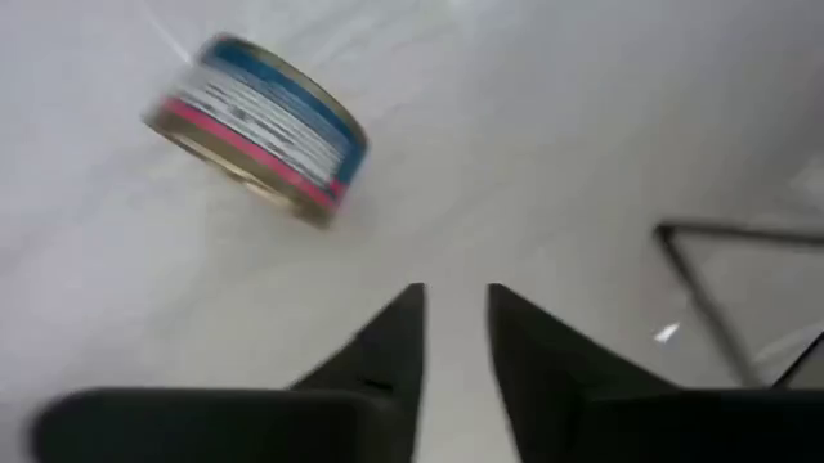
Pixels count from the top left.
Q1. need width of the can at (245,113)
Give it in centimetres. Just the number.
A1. 4.7

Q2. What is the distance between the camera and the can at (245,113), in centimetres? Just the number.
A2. 14.8

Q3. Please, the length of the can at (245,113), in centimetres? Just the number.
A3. 7.2

